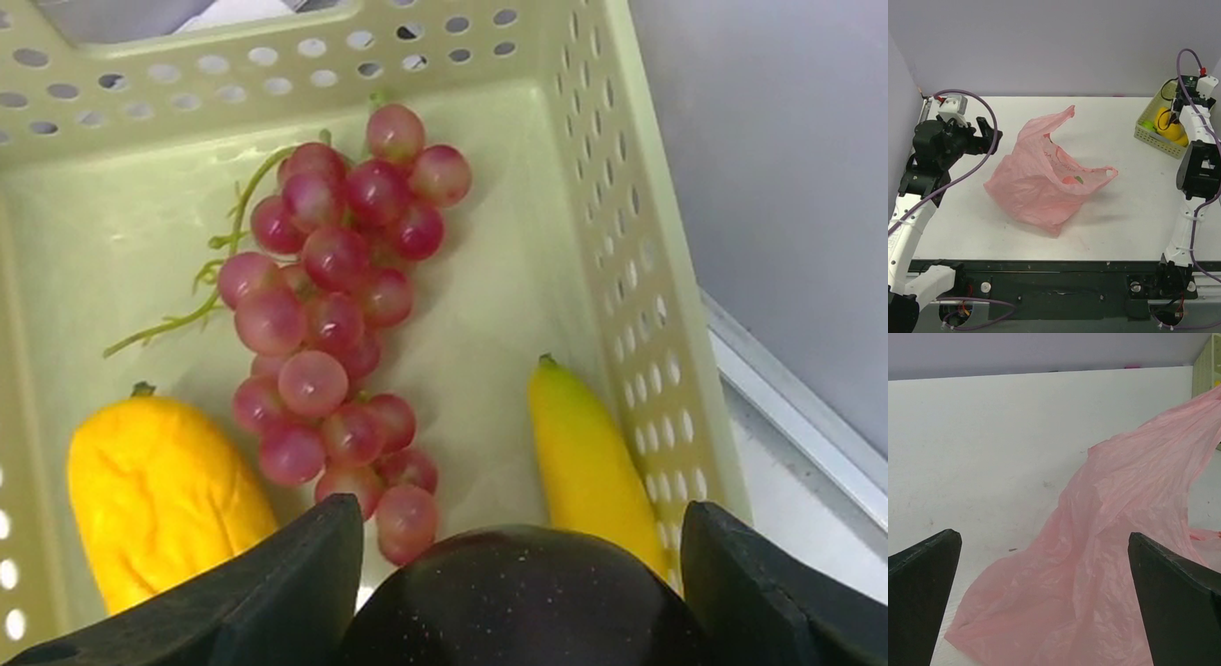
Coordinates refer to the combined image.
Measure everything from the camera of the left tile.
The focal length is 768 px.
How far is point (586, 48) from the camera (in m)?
0.210
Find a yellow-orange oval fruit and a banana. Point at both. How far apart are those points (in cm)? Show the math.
Yellow-orange oval fruit: pixel (166, 492), depth ≈ 20.4 cm
Banana: pixel (587, 465), depth ≈ 22.6 cm
Gap in the image plane ≈ 11.4 cm
Depth gap = 22.6 - 20.4 = 2.2 cm
Straight-line distance = sqrt(gap in the image plane^2 + depth gap^2) = sqrt(11.4^2 + 2.2^2) = 11.6 cm
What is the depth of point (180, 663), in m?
0.071
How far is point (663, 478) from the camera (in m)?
0.219
